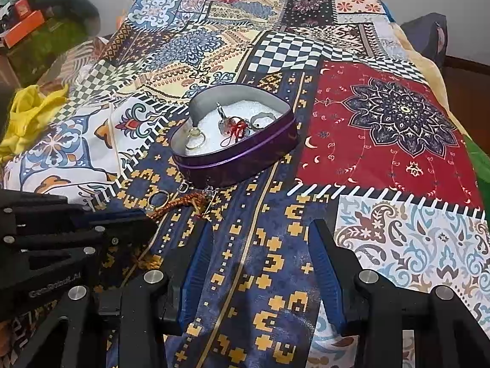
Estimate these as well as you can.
Quick check: the purple heart-shaped box near column 226, row 167 wider than 20 cm? Yes or no?
Answer:
no
What is the true 3D distance from the yellow cloth near column 39, row 107 to the patchwork bedspread near column 404, row 190?
Answer:
70.4 cm
How far does the purple heart-shaped box near column 226, row 167 lie from the point of view of this shot?
Answer:
18.9 cm
